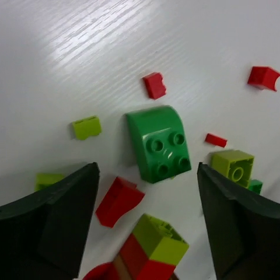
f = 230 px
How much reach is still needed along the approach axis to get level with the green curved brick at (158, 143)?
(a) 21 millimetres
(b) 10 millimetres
b

